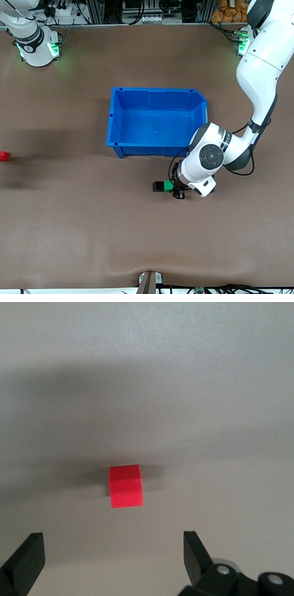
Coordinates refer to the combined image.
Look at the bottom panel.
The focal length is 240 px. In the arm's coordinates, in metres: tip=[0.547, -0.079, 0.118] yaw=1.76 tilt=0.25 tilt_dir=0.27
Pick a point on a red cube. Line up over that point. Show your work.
Red cube: at (126, 485)
Where the gripper would land: (117, 463)
Offset right in the picture ≈ 0.010 m
Offset up in the picture ≈ -0.012 m
Picture right, in the arm's axes = (cos(yaw), sin(yaw)) = (cos(1.76), sin(1.76)) = (-0.188, 0.982)
Picture up, in the arm's axes = (-sin(yaw), cos(yaw)) = (-0.982, -0.188)
Move = offset right * picture right + offset up * picture up = 0.010 * (-0.188, 0.982) + (-0.012) * (-0.982, -0.188) = (0.010, 0.012) m
New position = tip + move = (0.547, -0.079) + (0.010, 0.012) = (0.557, -0.067) m
Distance to move = sqrt(0.010^2 + 0.012^2) = 0.016 m
Already lined up (within 0.02 m)? 0.016 < 0.02, so yes
